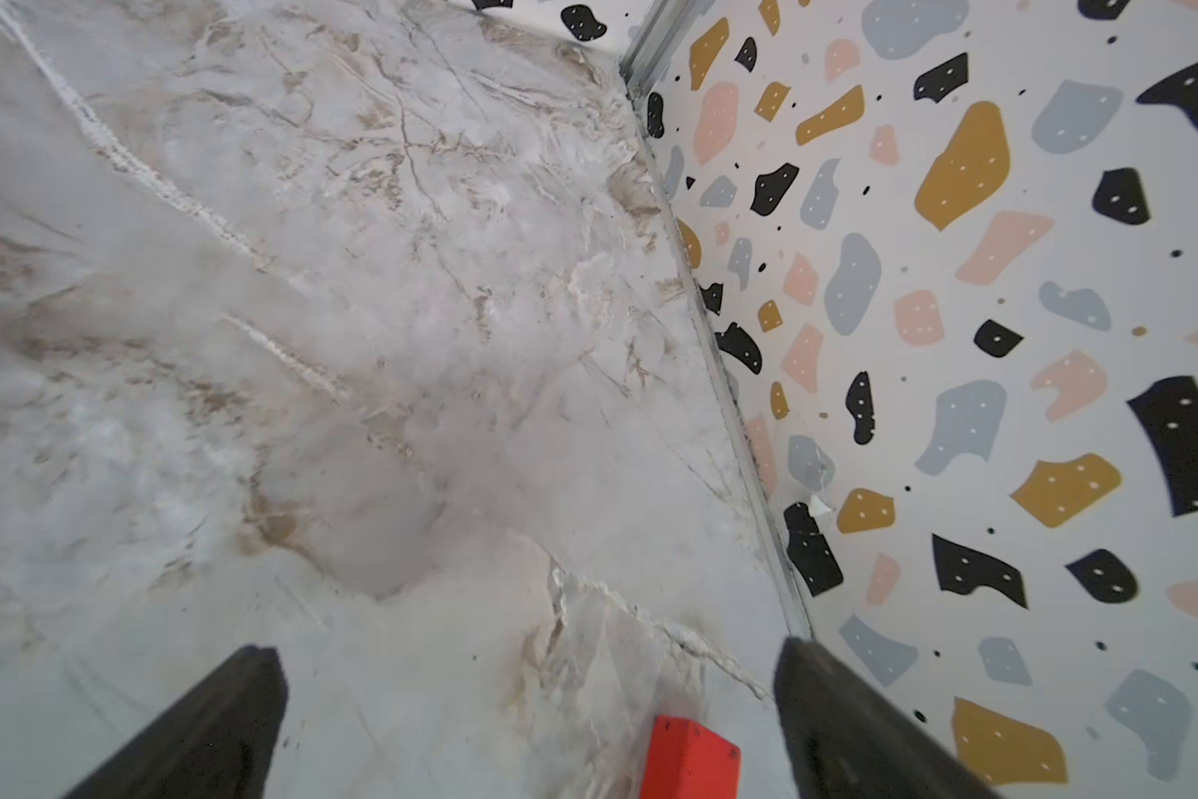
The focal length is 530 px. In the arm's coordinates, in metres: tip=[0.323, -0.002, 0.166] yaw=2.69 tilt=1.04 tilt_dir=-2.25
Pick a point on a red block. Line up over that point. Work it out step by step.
Red block: at (682, 782)
Going straight down, the gripper lands at: (402, 686)
Gap right in the picture ≈ 0.116 m
Gap up in the picture ≈ -0.030 m
Picture right, in the arm's axes = (cos(yaw), sin(yaw)) = (cos(2.69), sin(2.69)) = (-0.900, 0.436)
Picture up, in the arm's axes = (-sin(yaw), cos(yaw)) = (-0.436, -0.900)
Move = gap right × picture right + gap up × picture up = 0.116 × (-0.900, 0.436) + (-0.030) × (-0.436, -0.900) = (-0.091, 0.078) m
Target = tip + move = (0.323, -0.002) + (-0.091, 0.078) = (0.232, 0.076) m
Length of the move = √((-0.091)² + 0.078²) = 0.120 m
Lined up to begin with (within 0.02 m)? 0.120 ≥ 0.02, so no
